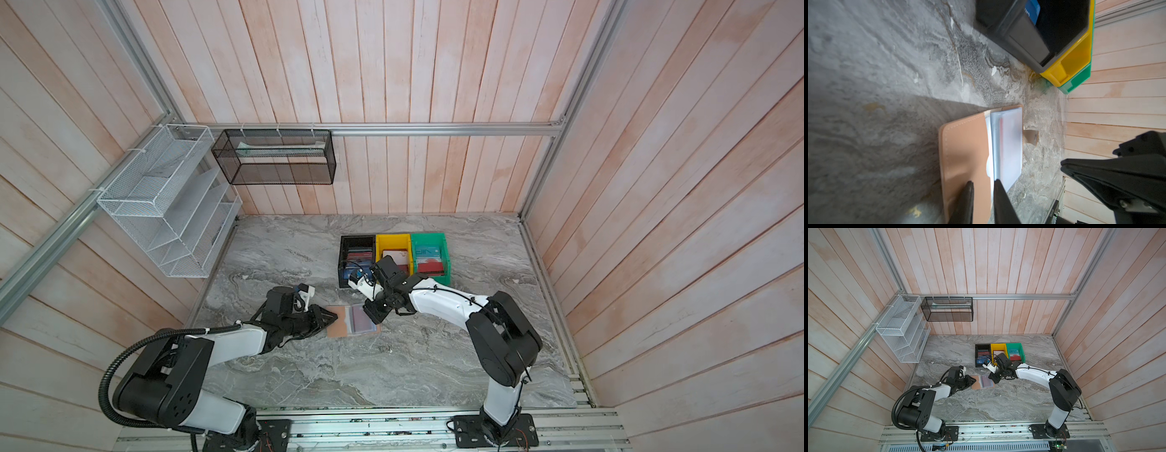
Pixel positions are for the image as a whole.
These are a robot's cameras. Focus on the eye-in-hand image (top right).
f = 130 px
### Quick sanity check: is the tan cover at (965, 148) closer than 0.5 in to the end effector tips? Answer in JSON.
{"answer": false}

